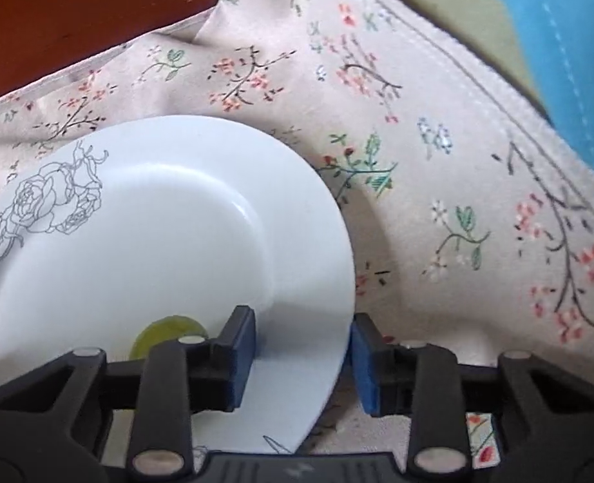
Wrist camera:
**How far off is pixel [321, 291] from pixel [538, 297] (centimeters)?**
6.7cm

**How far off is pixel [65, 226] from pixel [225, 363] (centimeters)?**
13.4cm

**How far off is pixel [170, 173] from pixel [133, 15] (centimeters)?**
16.2cm

